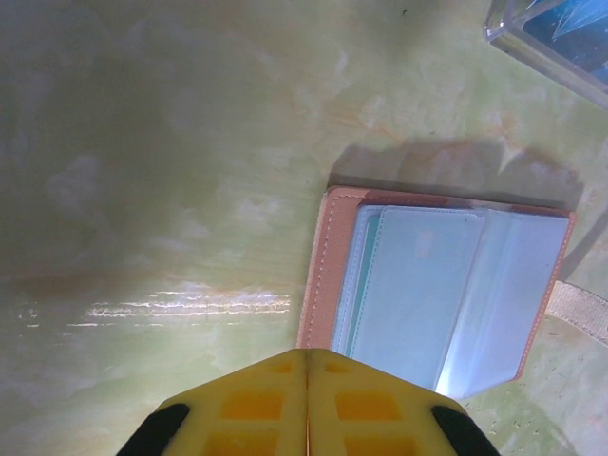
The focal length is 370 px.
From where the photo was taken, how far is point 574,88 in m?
0.176

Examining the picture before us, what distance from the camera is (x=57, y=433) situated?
0.110m

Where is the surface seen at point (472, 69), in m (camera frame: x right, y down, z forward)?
(0.065, -0.061, 0.144)

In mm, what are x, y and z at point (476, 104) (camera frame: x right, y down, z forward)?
(70, -50, 150)

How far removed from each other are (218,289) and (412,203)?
7.8 centimetres

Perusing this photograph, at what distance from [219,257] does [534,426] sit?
0.282m

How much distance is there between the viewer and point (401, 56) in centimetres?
12.7

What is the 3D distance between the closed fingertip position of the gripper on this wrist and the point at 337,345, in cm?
5.1

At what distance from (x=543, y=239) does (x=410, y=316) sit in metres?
0.087

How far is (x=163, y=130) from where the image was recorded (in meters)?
0.100

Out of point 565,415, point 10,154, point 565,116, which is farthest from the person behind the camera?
point 565,415

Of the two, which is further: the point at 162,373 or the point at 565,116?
the point at 565,116

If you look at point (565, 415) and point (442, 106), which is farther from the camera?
point (565, 415)

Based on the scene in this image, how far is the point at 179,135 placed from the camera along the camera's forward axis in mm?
102

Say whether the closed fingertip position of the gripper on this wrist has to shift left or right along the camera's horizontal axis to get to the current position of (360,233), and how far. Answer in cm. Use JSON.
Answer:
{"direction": "right", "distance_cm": 1.9}

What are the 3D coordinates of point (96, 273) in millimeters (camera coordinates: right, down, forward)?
(-57, 13, 102)

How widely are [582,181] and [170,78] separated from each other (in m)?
0.217

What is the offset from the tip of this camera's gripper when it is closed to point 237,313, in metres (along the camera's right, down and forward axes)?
(-0.024, 0.000, 0.032)

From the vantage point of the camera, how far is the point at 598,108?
190mm

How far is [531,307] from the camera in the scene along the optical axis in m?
0.197

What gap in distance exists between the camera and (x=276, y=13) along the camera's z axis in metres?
0.105

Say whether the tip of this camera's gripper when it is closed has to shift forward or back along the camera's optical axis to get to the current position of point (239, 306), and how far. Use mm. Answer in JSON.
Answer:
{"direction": "forward", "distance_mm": 31}

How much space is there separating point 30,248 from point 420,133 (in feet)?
0.424

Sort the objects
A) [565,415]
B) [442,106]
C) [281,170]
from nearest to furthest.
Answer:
1. [281,170]
2. [442,106]
3. [565,415]

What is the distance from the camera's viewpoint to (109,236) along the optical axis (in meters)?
0.101

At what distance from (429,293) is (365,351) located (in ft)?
0.116

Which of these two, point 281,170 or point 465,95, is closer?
point 281,170
